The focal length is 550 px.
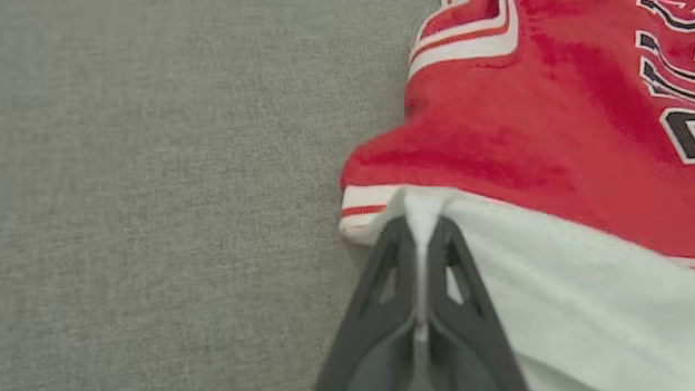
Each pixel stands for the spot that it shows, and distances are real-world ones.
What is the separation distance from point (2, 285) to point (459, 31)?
20.0 cm

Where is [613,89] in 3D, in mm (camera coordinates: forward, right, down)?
(233, 119, -48)

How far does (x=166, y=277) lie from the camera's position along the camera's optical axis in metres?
0.188

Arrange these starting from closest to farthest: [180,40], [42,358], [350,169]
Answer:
[42,358] < [350,169] < [180,40]

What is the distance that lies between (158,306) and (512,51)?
0.181 m

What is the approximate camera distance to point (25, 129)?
22.6 cm

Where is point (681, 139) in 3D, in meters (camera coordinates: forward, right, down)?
(0.215, 0.140, -0.024)

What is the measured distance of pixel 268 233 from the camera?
199mm

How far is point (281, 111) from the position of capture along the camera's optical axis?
23.5 cm

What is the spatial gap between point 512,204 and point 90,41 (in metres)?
0.204

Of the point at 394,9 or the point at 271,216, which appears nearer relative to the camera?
the point at 271,216

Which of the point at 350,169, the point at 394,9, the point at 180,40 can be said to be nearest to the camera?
the point at 350,169

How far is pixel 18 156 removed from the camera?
0.715ft

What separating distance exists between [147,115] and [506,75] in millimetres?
152

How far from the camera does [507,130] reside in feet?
0.661

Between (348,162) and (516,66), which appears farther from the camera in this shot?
(516,66)

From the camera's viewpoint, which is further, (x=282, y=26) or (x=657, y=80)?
(x=282, y=26)

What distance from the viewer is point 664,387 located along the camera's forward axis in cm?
12.8

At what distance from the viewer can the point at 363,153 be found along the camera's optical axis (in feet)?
0.668

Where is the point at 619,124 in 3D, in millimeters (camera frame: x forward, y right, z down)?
(225, 118, -31)

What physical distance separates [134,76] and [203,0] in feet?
0.211

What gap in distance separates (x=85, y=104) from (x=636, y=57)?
0.243 m

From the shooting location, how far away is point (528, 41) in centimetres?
25.6
